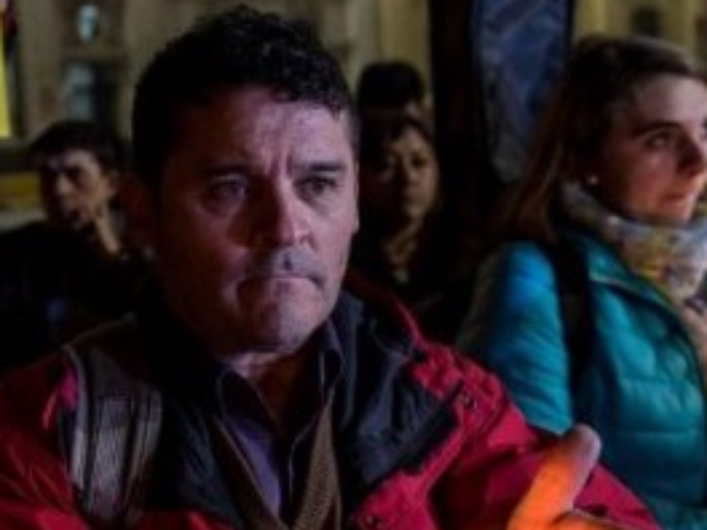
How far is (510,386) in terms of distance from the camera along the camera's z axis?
2.16 metres

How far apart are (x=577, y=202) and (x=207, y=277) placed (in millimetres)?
1019

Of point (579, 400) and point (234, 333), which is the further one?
point (579, 400)

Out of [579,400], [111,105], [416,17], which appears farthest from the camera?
[416,17]

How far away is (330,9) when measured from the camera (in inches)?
1345

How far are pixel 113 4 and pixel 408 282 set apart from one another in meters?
28.0

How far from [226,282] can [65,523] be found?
356mm

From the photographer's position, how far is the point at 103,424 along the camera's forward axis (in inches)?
58.6

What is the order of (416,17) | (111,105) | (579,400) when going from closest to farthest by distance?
(579,400) < (111,105) < (416,17)

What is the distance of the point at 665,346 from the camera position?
2.32m

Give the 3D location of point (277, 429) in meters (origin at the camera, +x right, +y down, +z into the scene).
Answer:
(-0.10, 0.21, 1.60)

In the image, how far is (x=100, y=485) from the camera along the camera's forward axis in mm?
1468

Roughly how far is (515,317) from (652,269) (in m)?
0.29

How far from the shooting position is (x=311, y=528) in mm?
1523

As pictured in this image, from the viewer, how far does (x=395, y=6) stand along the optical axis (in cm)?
3595

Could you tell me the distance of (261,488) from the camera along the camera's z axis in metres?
1.53

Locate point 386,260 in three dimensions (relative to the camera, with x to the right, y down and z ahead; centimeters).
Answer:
(10, -1, 402)

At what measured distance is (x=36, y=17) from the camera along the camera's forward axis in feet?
96.0

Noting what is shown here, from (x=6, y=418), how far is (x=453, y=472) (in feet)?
1.89

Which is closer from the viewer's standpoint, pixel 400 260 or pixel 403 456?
pixel 403 456

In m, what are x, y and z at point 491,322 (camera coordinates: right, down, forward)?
(0.24, 0.10, 2.25)

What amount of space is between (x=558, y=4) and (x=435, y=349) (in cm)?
201
